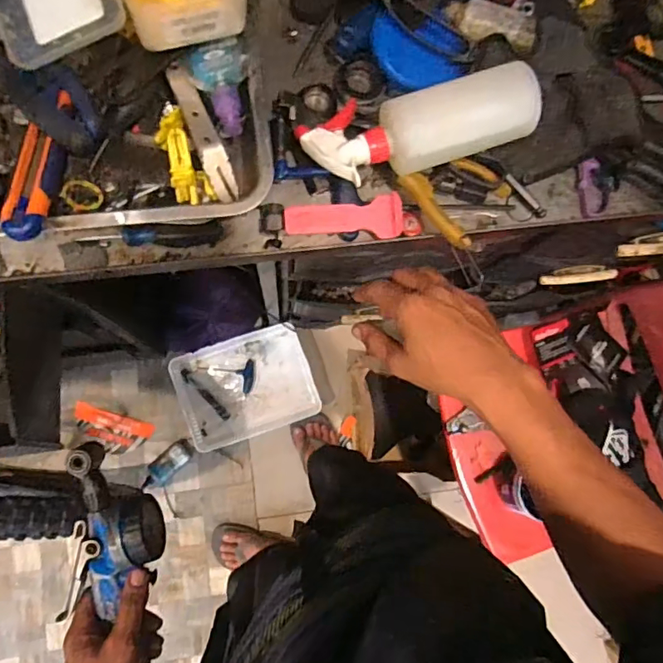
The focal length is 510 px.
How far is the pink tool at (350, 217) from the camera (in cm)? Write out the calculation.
Edges: (284, 230), (403, 214)
Real size across the view ≈ 12.3 cm
Apparent size = sqrt((403 - 284)^2 + (230 - 214)^2) = 120 px
Distance from the camera = focal length * real size / apparent size = 510 * 12.3 / 120 = 52.3 cm
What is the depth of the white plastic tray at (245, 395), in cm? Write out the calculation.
Edges: (180, 409), (310, 366)
Real size across the view ≈ 35.3 cm
Apparent size = sqrt((310 - 180)^2 + (409 - 366)^2) = 137 px
Distance from the camera = focal length * real size / apparent size = 510 * 35.3 / 137 = 131.4 cm
